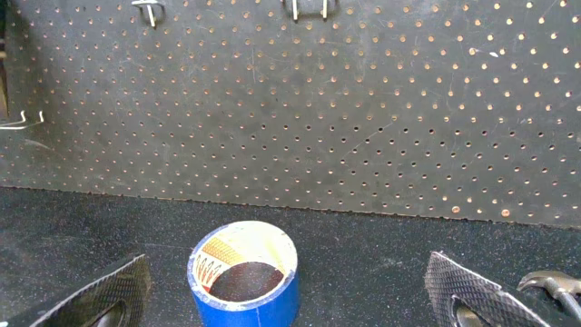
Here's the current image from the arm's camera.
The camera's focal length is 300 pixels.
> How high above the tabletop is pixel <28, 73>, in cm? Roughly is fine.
16
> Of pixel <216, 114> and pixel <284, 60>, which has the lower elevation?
pixel <216, 114>
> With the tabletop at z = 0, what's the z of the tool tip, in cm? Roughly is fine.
15
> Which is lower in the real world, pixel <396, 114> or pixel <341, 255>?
pixel <341, 255>
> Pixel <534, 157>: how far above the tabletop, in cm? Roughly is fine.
8
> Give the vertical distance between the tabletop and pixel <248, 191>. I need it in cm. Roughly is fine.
2
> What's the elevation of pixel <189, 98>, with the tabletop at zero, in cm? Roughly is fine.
13
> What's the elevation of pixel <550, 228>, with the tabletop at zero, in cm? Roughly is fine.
0
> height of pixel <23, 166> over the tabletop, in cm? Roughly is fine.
3
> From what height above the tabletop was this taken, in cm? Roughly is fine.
23
